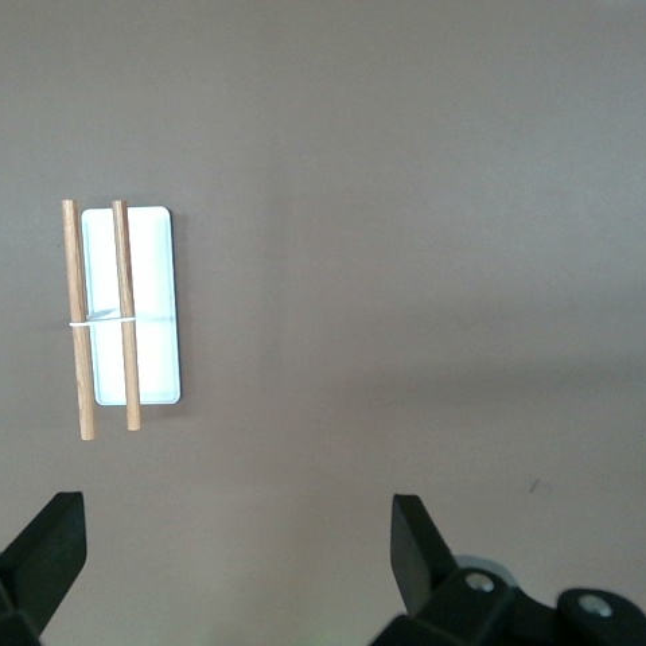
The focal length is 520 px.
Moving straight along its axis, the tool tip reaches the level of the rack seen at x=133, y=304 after 42.2 centimeters.
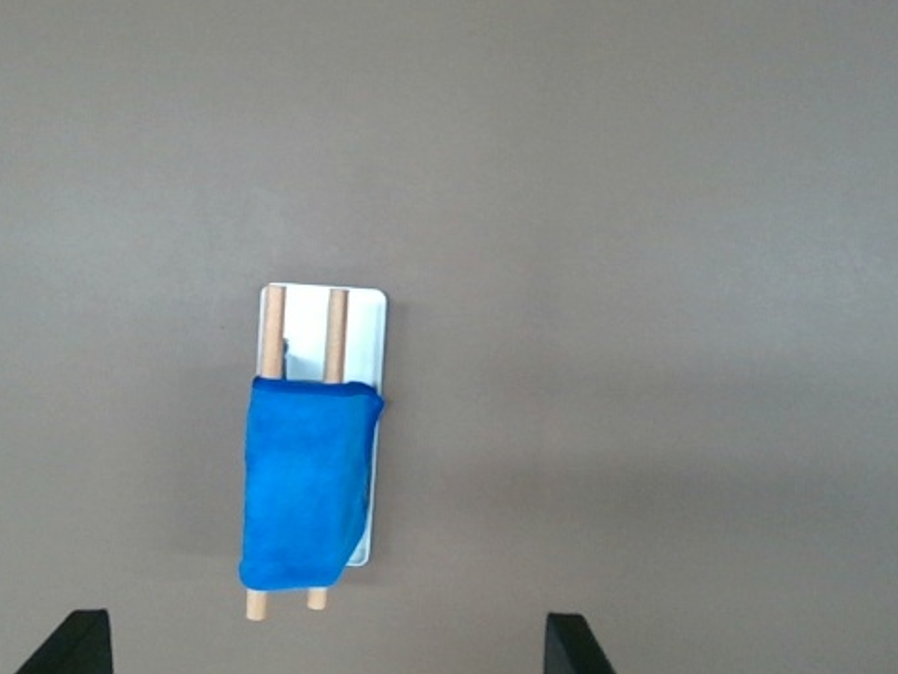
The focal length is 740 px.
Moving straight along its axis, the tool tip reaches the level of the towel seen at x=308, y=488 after 36.2 centimeters.
